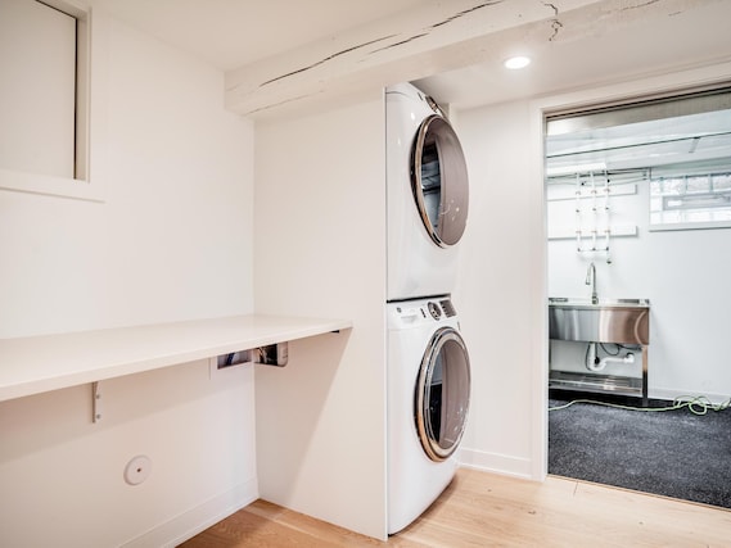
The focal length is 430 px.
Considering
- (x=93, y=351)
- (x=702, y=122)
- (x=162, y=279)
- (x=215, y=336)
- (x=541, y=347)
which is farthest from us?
(x=702, y=122)

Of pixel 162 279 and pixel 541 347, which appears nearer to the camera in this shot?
pixel 162 279

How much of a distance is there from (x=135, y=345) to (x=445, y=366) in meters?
1.41

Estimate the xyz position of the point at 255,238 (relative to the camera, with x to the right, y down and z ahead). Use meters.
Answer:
(-0.54, -0.18, 2.10)

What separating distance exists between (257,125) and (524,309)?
1.67 metres

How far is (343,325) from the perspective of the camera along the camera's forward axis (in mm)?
1742

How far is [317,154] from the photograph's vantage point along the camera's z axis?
1897 mm

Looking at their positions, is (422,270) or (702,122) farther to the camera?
(702,122)

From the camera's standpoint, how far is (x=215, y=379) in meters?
1.91

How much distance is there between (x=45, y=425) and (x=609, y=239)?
421cm

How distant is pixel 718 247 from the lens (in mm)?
3479

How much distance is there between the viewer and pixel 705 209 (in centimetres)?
357

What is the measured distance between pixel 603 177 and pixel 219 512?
4023mm

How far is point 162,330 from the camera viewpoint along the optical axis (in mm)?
1540

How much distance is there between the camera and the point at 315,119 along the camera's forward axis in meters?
1.90

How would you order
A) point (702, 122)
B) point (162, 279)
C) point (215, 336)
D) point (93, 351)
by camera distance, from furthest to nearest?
point (702, 122) > point (162, 279) > point (215, 336) > point (93, 351)

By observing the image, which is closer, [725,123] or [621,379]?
[725,123]

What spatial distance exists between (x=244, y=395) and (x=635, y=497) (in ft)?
6.40

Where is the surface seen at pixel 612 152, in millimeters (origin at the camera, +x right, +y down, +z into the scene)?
(2008, -992, 3401)

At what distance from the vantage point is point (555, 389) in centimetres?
388

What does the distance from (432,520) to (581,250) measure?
309 centimetres

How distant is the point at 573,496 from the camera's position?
205cm

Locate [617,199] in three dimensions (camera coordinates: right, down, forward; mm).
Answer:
(2342, -692, 3884)
